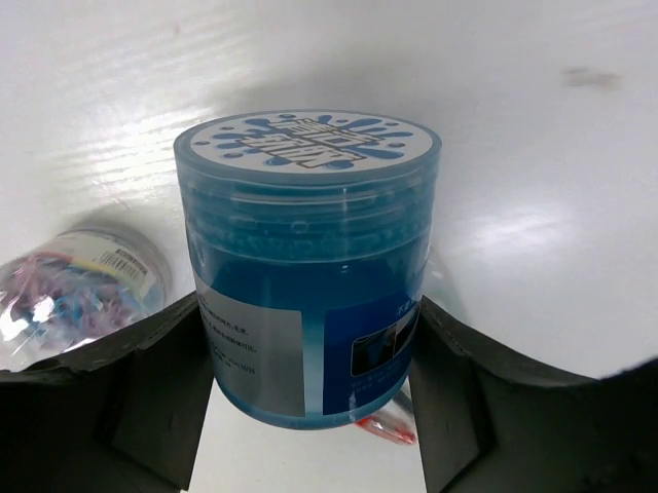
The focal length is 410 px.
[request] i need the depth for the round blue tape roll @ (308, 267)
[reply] approximately 0.08m
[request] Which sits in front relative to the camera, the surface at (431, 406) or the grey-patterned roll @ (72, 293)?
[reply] the surface at (431, 406)
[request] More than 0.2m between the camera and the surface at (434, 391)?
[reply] no
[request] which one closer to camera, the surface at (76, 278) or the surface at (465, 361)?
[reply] the surface at (465, 361)
